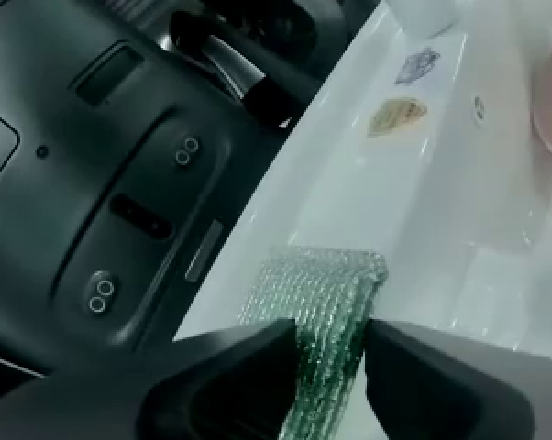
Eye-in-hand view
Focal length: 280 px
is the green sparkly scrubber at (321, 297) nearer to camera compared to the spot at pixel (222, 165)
Yes.

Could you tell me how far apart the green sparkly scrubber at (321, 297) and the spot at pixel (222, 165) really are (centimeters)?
36.1

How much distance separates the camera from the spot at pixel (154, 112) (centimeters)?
37.9

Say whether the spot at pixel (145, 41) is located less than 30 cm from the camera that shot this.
No.

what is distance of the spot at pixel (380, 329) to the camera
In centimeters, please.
8.8

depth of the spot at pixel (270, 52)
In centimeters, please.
55.0

